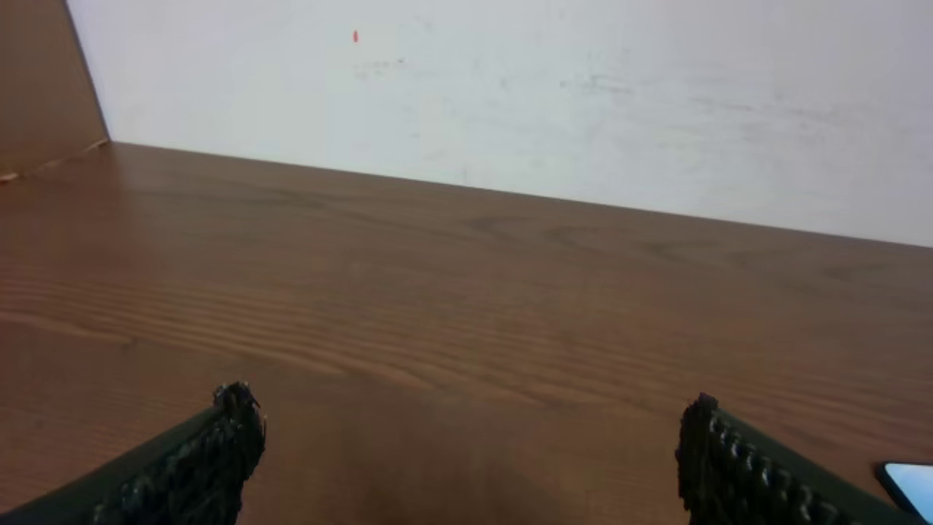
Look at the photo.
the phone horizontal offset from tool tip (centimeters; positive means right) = 26.9
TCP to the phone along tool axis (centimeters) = 13.2
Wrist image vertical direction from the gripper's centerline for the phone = down
